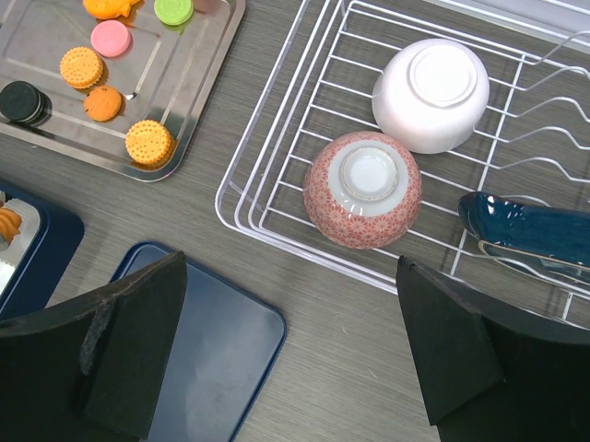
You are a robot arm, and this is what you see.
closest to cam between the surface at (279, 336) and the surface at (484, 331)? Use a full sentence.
Of the surface at (279, 336) and the surface at (484, 331), the shallower in depth is the surface at (484, 331).
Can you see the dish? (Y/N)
Y
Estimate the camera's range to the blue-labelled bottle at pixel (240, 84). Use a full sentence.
I can't tell, because I don't see any blue-labelled bottle.
